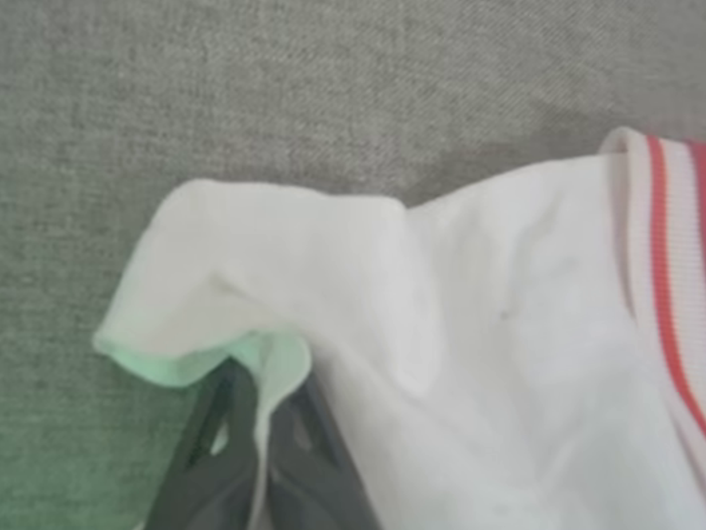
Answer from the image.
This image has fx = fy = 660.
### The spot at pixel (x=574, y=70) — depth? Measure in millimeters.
155 mm

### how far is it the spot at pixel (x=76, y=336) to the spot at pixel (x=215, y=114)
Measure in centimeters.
4.4 cm

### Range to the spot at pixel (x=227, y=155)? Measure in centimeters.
11.2 cm

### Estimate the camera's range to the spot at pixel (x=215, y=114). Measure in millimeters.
112 mm

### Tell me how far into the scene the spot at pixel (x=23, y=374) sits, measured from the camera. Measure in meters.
0.093 m

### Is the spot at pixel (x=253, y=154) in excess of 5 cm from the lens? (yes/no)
Yes

